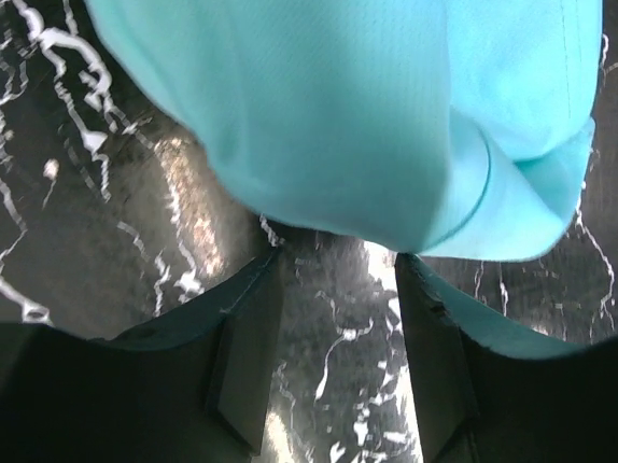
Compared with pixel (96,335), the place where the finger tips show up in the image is higher.
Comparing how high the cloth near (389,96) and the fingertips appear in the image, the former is higher.
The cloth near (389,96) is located 7.3 cm from the end effector's fingertips.
